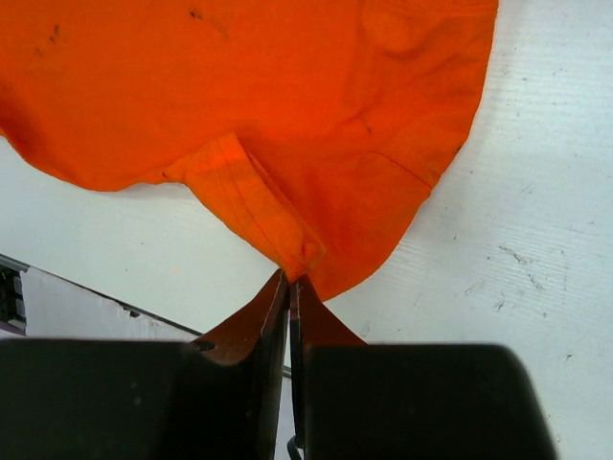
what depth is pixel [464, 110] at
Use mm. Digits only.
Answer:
221
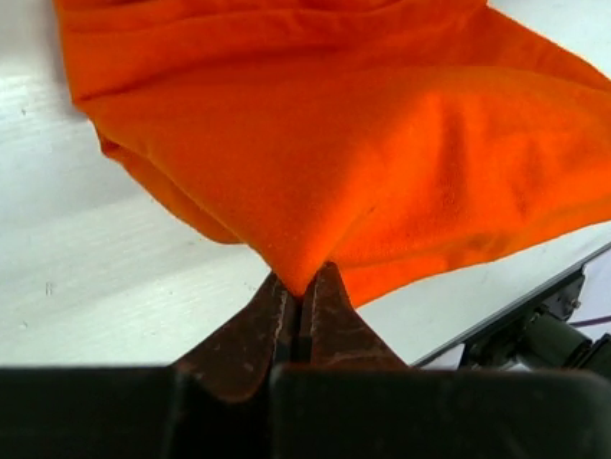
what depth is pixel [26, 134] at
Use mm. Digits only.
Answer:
213
